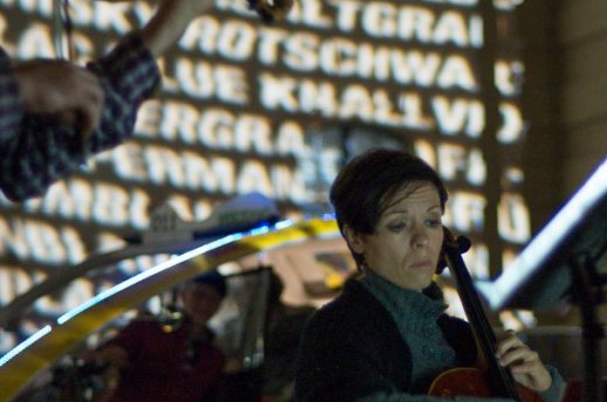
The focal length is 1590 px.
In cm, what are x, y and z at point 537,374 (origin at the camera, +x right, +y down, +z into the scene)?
(56, 42, 381)

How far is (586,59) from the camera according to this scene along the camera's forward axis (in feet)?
53.3

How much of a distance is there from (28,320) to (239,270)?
651 cm

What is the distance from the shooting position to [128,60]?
7.91ft

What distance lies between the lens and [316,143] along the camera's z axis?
15.6 meters

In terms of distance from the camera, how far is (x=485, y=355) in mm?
3803

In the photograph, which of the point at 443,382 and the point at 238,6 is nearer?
the point at 443,382

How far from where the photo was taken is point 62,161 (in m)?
2.54

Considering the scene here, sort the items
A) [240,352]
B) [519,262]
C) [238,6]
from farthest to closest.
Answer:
[238,6], [240,352], [519,262]

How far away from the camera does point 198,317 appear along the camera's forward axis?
769cm

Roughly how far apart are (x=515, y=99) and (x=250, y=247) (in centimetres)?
949

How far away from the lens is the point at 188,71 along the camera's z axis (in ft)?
50.3

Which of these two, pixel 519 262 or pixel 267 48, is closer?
pixel 519 262

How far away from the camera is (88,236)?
14.8 m

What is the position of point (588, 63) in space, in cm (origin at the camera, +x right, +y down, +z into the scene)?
(292, -141, 1622)

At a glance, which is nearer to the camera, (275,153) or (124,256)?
(124,256)

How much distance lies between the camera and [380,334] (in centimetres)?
367

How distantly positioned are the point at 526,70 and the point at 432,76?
3.45 feet

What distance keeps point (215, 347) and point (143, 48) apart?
17.4 feet

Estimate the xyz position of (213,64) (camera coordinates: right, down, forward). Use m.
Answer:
(-0.86, -1.31, 15.37)

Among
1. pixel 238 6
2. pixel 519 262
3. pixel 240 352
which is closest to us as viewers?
pixel 519 262

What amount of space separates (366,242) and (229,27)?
38.5 feet

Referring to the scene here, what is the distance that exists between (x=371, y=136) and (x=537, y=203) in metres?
1.87
